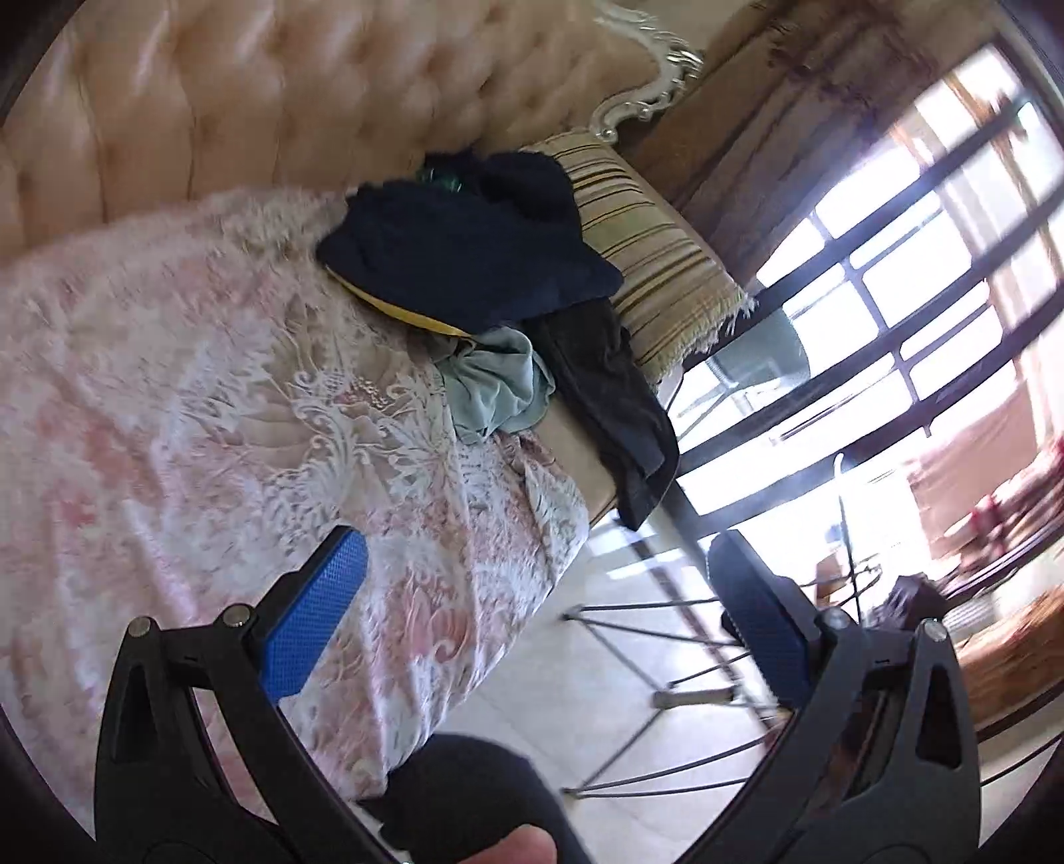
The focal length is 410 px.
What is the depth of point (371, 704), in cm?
21.3
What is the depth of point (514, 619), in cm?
36.6
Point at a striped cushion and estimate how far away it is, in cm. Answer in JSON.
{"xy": [656, 266], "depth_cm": 69.1}
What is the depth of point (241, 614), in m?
0.062
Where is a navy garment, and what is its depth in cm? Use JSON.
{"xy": [466, 246], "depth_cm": 45.9}
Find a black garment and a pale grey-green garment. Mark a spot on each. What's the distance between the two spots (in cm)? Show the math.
Black garment: pixel (612, 393), depth ≈ 57.4 cm
Pale grey-green garment: pixel (503, 386), depth ≈ 43.8 cm
Gap across the image ≈ 14.5 cm
Depth gap = 57.4 - 43.8 = 13.6 cm
Distance = sqrt(gap across the image^2 + depth gap^2) = sqrt(14.5^2 + 13.6^2) = 19.9 cm
